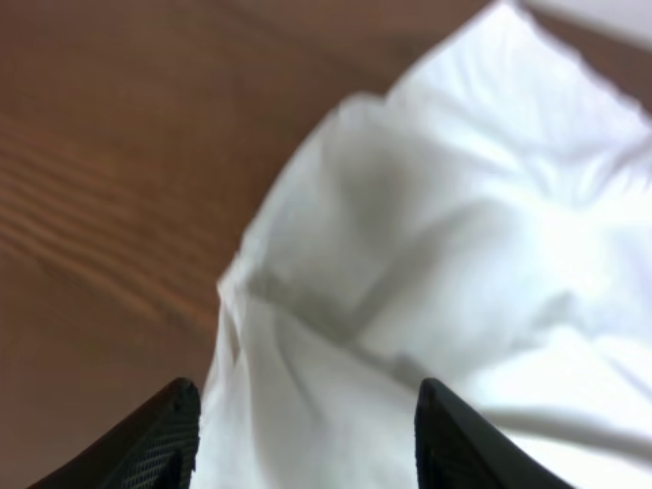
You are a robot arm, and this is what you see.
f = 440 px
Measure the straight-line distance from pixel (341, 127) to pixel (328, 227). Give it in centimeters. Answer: Approximately 7.7 cm.
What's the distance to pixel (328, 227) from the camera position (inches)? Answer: 11.0 in or so.
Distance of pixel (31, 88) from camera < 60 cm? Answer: Yes
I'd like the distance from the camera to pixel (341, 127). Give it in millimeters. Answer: Roughly 307 mm from the viewpoint.
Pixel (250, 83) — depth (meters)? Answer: Looks like 0.310 m.
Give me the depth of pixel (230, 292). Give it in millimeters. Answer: Depth: 255 mm.
